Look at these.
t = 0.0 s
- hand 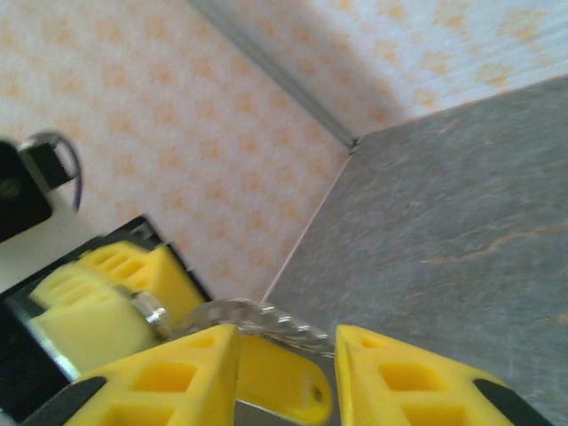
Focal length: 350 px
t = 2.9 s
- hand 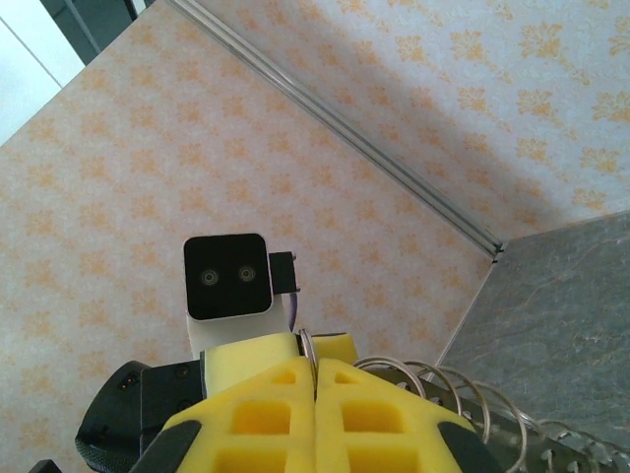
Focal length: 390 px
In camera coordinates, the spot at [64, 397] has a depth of 0.686 meters.
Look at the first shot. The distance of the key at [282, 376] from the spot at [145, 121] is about 0.737 meters.
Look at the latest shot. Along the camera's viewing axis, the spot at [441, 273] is 0.870 meters out.
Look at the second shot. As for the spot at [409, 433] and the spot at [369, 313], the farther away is the spot at [369, 313].
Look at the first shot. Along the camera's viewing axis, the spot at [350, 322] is 0.524 meters out.
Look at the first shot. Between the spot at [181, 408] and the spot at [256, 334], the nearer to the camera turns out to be the spot at [181, 408].
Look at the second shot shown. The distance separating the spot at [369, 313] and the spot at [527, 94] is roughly 0.502 meters.
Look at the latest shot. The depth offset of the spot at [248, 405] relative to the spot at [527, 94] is -0.457 meters.
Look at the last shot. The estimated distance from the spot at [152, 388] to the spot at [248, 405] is 0.113 meters.
